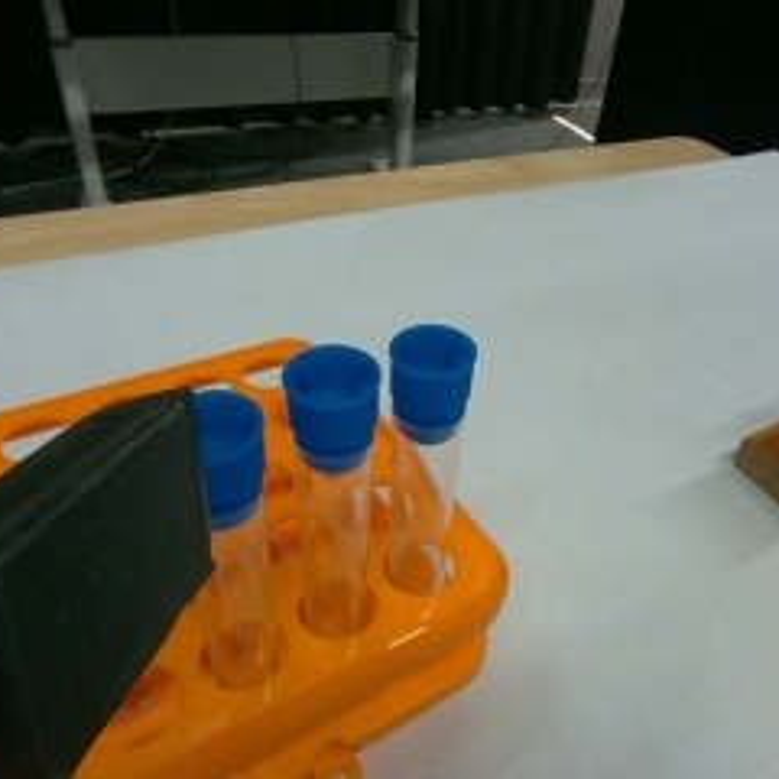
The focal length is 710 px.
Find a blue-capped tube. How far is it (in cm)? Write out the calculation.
Position in the image: (433, 352)
Edge pixels: (395, 458), (460, 459)
Size in the image = √((460 - 395)² + (459 - 458)²) = 65 px
Physical size ≈ 1.3 cm
Distance = focal length · physical size / size in the image = 710 · 1.3 / 65 = 14.2 cm
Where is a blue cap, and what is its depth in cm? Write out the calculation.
Position in the image: (228, 413)
Edge pixels: (227, 392), (239, 525)
Size in the image = √((239 - 227)² + (525 - 392)²) = 134 px
Physical size ≈ 2.2 cm
Distance = focal length · physical size / size in the image = 710 · 2.2 / 134 = 11.7 cm
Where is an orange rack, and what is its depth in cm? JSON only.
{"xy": [280, 728], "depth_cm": 14.7}
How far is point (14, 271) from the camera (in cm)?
33.7
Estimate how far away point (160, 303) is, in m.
0.331
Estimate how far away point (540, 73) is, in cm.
246.2
